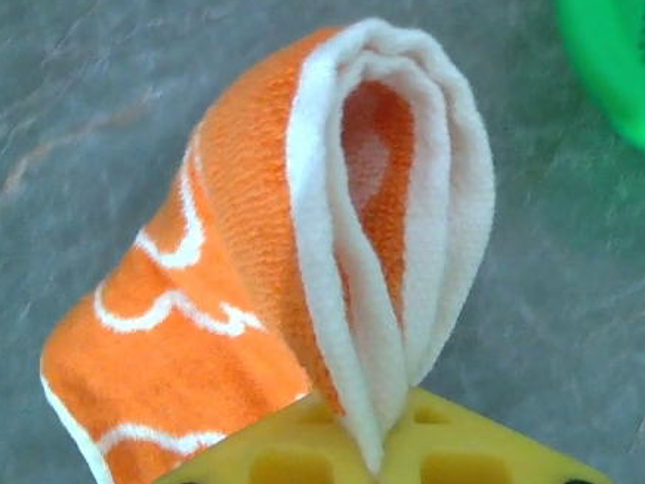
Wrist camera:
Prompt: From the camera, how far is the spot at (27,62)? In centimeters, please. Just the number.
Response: 29.8

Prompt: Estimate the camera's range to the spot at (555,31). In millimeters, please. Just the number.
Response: 246

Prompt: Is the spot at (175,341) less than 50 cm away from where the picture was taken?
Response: yes

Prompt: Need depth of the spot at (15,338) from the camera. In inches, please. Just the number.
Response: 11.1

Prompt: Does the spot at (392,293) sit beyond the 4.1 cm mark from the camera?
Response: yes

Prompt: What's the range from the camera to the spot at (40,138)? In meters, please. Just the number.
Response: 0.291

